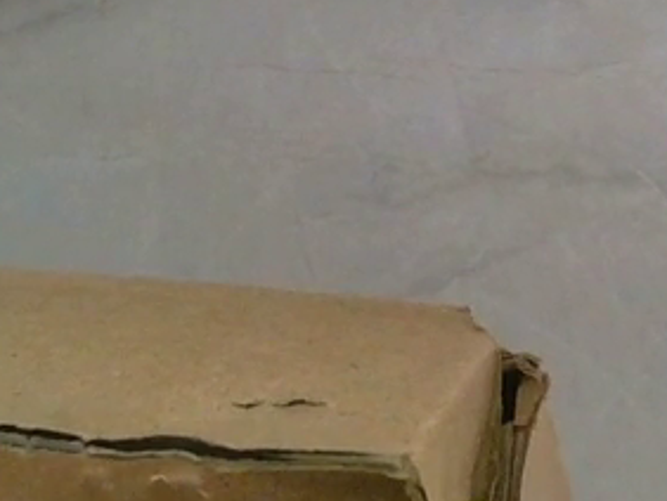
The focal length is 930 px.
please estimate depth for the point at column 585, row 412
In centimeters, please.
Approximately 26.3 cm
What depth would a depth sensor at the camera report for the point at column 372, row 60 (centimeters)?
Approximately 33.2 cm
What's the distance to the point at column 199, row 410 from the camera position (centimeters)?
Approximately 8.7 cm
